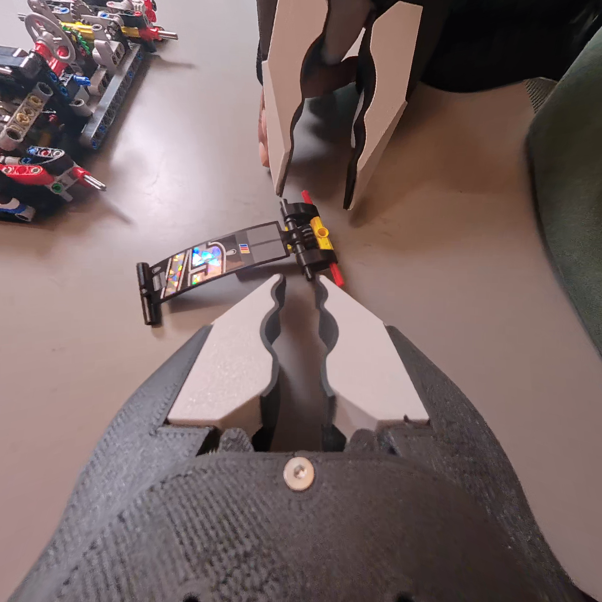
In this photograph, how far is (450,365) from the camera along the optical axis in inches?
5.94

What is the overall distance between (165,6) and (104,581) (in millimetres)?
422

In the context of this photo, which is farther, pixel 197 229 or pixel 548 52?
pixel 548 52

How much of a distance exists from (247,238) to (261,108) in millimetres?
98

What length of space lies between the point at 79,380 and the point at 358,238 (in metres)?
0.189

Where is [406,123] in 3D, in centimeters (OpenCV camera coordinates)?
(9.0, -15.3, 21.7)

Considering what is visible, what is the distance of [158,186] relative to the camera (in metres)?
0.185

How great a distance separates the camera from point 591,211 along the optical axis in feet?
0.519

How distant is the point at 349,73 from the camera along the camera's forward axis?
191 mm

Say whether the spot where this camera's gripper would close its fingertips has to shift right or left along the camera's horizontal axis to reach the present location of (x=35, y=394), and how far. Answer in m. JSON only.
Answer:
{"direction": "left", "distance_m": 0.144}

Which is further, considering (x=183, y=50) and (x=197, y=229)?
(x=183, y=50)

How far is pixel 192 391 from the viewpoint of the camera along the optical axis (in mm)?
71

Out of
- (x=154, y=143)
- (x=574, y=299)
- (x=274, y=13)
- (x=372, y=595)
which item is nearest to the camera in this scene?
(x=372, y=595)

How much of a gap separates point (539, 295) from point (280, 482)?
0.205 m

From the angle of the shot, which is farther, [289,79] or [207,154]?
[207,154]

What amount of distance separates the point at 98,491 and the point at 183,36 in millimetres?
358

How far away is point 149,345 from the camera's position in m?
0.148

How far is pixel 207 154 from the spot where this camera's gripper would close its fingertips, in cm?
13.2

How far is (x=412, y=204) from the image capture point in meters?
0.189

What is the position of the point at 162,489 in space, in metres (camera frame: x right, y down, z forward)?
(-0.026, 0.036, 0.048)

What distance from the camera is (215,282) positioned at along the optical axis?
0.163 meters

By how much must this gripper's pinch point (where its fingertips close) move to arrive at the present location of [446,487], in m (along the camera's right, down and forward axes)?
(0.028, 0.050, -0.104)

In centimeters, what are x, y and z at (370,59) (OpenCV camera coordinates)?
(3.8, -13.1, 13.8)

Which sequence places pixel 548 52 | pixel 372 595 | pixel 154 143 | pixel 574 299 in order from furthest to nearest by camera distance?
pixel 548 52, pixel 154 143, pixel 574 299, pixel 372 595

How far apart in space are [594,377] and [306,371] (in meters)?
0.173

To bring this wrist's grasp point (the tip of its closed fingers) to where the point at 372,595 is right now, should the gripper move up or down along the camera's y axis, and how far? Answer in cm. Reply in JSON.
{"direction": "down", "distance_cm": 5.8}

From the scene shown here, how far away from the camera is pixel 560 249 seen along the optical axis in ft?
0.557
